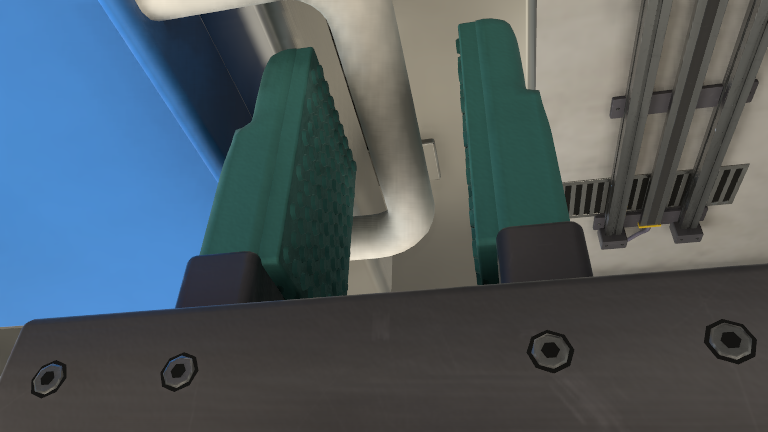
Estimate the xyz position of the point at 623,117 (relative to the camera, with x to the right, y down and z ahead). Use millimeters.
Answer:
(549, -226, 1321)

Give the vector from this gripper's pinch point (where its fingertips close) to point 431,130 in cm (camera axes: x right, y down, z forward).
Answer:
(1.4, -0.7, 8.8)

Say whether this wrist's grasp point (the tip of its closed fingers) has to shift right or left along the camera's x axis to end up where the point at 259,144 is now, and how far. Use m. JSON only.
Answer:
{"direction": "left", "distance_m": 0.025}

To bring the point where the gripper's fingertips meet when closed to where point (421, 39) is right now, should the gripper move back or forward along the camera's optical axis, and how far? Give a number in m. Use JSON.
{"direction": "forward", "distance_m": 0.056}

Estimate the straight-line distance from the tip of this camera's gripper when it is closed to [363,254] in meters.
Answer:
0.044

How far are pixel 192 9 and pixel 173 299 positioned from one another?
0.414 ft

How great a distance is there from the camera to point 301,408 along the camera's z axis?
0.208 feet

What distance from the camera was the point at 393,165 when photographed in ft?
0.413

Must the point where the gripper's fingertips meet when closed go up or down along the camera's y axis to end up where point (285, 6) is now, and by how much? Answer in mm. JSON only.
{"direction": "up", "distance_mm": 21}

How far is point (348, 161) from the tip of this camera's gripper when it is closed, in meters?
0.018

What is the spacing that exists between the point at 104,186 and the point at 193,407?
10.3cm

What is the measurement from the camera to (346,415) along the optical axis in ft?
0.203

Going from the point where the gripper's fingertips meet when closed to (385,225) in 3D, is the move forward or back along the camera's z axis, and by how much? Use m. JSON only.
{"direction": "forward", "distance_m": 0.021}

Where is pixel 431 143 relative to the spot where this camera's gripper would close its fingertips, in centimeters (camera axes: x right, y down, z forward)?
(1.4, -0.2, 8.9)

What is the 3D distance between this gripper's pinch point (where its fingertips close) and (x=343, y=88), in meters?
0.049

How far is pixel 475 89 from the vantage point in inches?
3.90

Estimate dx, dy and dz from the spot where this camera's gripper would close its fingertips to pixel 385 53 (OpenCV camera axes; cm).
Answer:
(-0.3, -0.4, -2.5)

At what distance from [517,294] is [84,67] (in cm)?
10.2

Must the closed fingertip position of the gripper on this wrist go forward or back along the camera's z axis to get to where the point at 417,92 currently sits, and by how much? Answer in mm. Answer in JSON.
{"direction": "forward", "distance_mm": 73}

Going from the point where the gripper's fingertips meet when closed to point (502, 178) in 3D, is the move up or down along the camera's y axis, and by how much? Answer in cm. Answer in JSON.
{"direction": "down", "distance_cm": 1.9}
